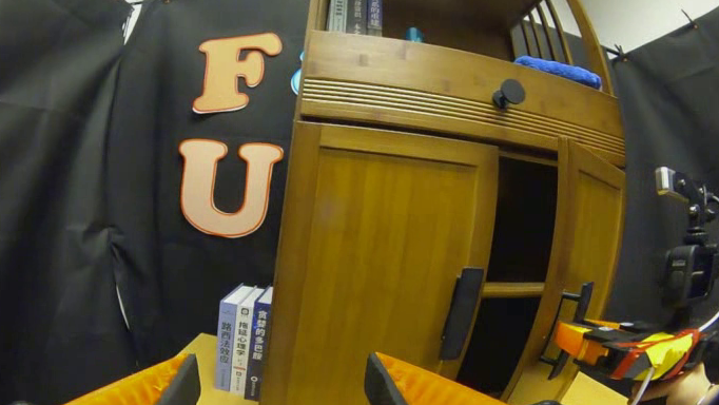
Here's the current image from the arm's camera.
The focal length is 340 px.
1. How far is the cabinet at (435, 231) from me, looking through this camera?
a: 43.1 centimeters
b: 25.4 centimeters
a
2. How far is the books at (243, 340) from me, looking through this camera?
a: 59.2 centimeters
b: 97.8 centimeters
a
3. How far is the spot at pixel (314, 397) from me, looking through this camera?
a: 19.4 centimeters
b: 41.7 centimeters
c: 9.0 centimeters
b
4. How far is the spot at pixel (335, 8) from me, looking through this camera?
a: 60.6 centimeters
b: 96.1 centimeters
a
5. How far is the spot at pixel (163, 266) from me, looking through this camera?
a: 94.0 centimeters
b: 53.0 centimeters
a
6. How far is the spot at pixel (129, 243) from me, looking through this camera?
a: 127.4 centimeters
b: 86.2 centimeters
c: 58.3 centimeters
b
7. How much farther from the viewer is the spot at pixel (154, 74) than the spot at pixel (361, 302)?
a: 26.5 centimeters
b: 14.9 centimeters
c: 47.0 centimeters
c
8. Where along the depth axis is the spot at pixel (442, 189), counting from the camera?
a: 158.8 centimeters
b: 22.5 centimeters
c: 82.8 centimeters
d: 43.2 centimeters
d
